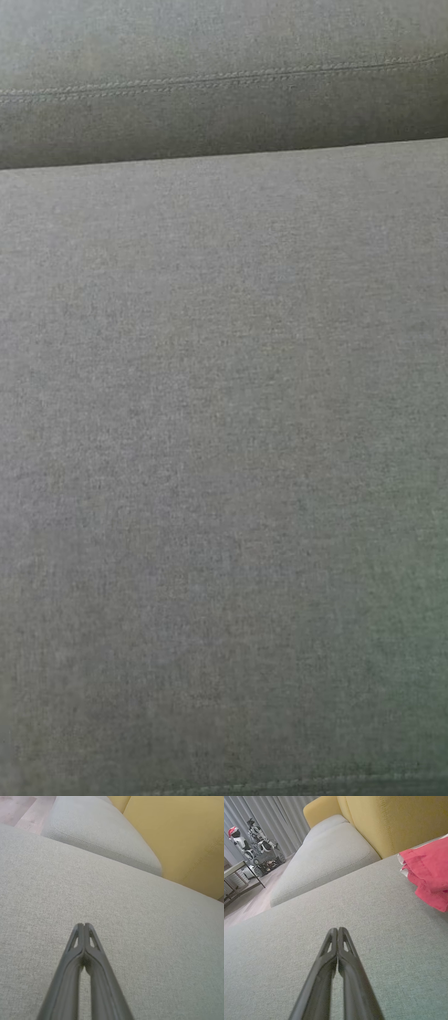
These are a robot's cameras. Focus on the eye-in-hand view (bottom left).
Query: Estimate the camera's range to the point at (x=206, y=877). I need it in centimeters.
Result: Looks like 74.6 centimeters.
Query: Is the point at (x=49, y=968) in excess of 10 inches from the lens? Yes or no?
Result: No.
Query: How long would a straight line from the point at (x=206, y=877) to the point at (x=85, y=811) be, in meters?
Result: Somewhere around 0.645 meters.
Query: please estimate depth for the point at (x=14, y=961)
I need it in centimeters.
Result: About 14.1 centimeters.
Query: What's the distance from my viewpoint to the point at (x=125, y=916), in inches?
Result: Estimated at 10.7 inches.
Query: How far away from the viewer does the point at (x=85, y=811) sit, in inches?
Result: Estimated at 30.0 inches.
